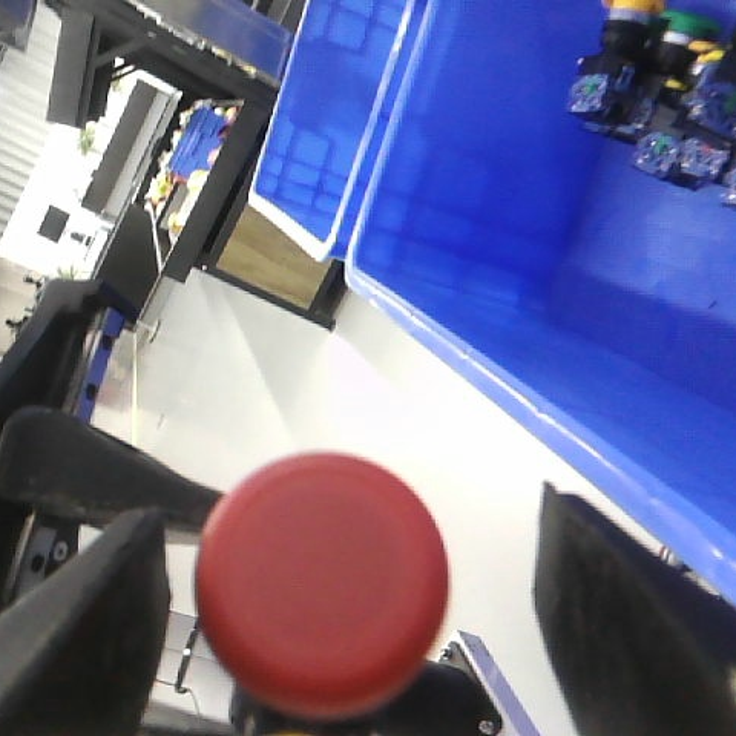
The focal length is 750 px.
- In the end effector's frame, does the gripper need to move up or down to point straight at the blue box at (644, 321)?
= down
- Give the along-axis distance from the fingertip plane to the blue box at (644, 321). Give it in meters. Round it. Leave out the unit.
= 0.35
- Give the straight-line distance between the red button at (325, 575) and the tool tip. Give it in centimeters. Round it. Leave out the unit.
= 1
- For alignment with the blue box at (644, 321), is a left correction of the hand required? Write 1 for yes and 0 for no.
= 0
